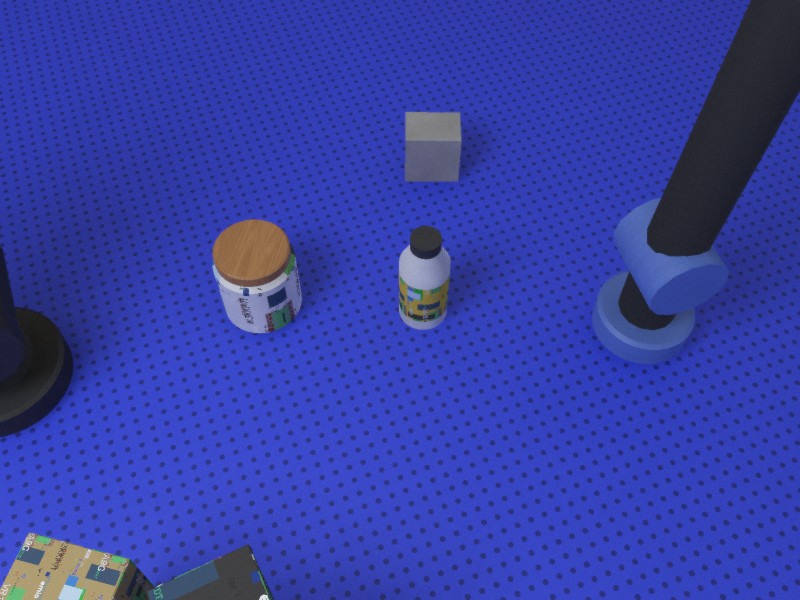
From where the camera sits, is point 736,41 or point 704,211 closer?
point 736,41

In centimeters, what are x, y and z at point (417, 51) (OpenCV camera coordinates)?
(2.3, -33.2, 110.4)

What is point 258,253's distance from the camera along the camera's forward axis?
0.79 m

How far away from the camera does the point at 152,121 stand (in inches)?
40.48

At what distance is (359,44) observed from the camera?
111.2 centimetres

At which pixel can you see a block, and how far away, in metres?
(432, 146), 0.924 metres

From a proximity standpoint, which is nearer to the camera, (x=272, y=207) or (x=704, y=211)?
(x=704, y=211)

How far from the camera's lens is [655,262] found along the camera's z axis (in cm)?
73.0

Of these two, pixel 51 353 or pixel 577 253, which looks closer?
pixel 51 353

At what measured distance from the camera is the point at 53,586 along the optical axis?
0.51 meters

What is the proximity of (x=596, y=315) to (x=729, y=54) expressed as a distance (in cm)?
32.1

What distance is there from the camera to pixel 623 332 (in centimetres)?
81.3

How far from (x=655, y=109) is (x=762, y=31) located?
0.51 m

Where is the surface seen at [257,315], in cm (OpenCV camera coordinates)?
(-14.1, 1.5, 81.9)

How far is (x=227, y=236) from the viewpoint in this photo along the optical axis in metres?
0.80

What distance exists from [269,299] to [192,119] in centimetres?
34.6

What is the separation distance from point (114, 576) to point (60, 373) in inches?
13.21

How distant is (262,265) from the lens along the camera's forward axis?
30.80 inches
